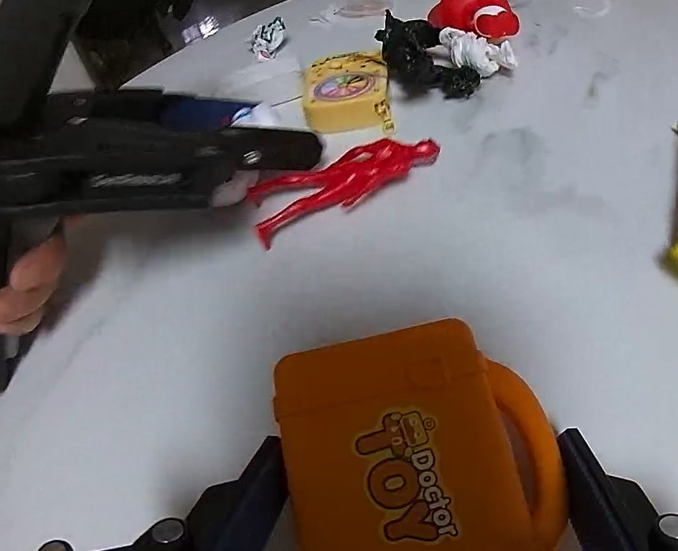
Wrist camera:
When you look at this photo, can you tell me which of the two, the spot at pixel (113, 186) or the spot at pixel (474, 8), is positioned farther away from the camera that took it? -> The spot at pixel (474, 8).
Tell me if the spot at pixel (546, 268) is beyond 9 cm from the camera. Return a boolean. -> True
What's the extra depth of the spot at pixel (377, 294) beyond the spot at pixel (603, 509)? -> About 9.2 cm.
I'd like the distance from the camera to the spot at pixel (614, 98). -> About 20.8 cm.
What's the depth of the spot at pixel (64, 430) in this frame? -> About 16.0 cm.
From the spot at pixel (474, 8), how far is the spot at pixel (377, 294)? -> About 21.2 cm.
